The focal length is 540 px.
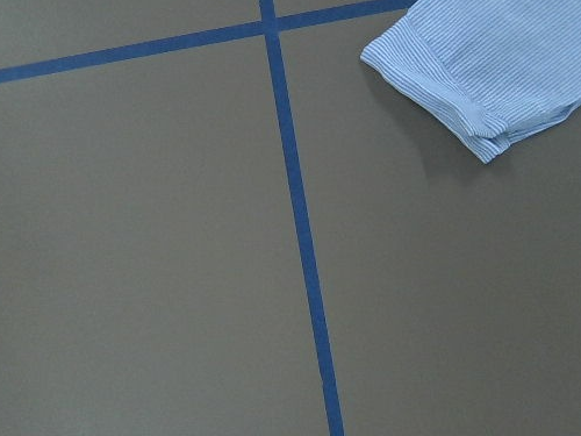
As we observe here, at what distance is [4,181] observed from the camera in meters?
0.392

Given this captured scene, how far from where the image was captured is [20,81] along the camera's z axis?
0.393m

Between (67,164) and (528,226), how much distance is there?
0.330m

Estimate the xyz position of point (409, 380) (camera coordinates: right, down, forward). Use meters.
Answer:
(0.084, 0.115, 0.379)

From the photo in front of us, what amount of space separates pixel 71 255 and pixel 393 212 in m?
0.233

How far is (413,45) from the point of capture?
380mm

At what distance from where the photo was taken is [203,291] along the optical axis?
385 mm

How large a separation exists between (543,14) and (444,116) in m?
0.101

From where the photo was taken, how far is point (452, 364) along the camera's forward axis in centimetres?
37.9

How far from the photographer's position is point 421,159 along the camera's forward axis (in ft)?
1.256

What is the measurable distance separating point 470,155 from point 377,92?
0.258ft

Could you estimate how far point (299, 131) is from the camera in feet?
1.266

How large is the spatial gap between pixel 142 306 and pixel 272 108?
0.170 m

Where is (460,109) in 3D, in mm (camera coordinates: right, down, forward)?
(115, -73, 369)

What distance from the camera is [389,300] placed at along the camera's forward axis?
38.1cm

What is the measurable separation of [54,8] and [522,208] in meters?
0.363

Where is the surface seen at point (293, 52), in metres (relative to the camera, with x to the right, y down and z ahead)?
(0.002, -0.117, 0.387)

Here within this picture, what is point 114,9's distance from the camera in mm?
392
